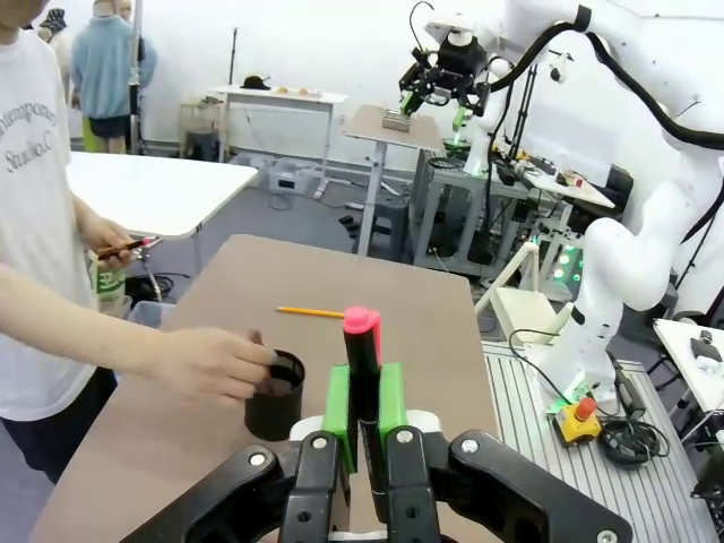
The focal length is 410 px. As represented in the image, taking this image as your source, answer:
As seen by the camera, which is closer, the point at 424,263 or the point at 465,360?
the point at 465,360

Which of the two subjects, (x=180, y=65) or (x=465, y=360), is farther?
(x=180, y=65)

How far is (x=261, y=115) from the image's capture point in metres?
4.009

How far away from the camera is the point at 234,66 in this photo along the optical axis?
12.228ft

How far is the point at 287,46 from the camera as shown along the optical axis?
3618 millimetres

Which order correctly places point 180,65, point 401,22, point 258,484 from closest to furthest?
1. point 258,484
2. point 401,22
3. point 180,65

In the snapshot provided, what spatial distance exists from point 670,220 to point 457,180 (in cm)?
173.7

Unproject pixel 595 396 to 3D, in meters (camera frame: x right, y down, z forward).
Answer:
(0.547, 0.275, 0.841)

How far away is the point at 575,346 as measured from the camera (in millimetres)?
809

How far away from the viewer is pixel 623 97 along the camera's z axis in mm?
3374

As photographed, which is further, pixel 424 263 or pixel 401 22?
pixel 401 22

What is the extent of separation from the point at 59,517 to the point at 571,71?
4.578 meters

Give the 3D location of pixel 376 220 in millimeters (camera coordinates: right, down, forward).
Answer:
(85, -440, 2973)

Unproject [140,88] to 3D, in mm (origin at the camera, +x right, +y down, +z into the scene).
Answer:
(-1411, -1208, 2126)

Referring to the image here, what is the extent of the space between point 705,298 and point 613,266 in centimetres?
229.0

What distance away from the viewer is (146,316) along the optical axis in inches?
73.29

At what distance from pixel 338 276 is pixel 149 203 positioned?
638 mm

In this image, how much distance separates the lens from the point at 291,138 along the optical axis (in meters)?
4.143

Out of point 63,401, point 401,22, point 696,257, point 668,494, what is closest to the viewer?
point 63,401

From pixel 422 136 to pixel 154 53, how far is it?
179.4 cm

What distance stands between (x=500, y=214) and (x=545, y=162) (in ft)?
1.730

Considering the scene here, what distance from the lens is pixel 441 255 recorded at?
2.741 metres

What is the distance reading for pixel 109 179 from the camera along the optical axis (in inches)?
47.30
